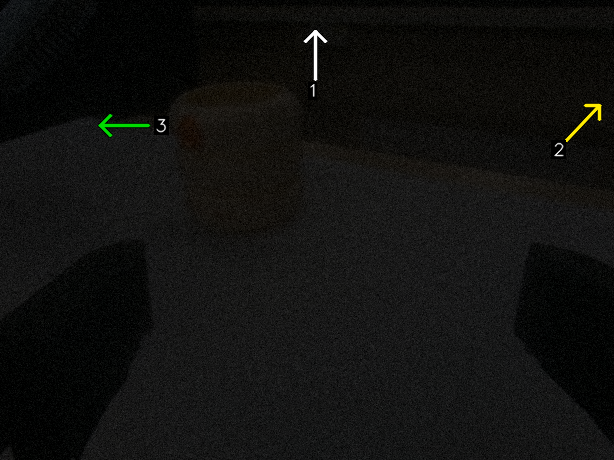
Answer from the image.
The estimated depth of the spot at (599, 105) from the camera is 140.1 centimeters.
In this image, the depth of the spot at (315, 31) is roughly 164.9 centimeters.
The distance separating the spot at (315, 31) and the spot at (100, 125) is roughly 128.4 centimeters.
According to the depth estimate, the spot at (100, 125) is 58.4 centimeters from the camera.
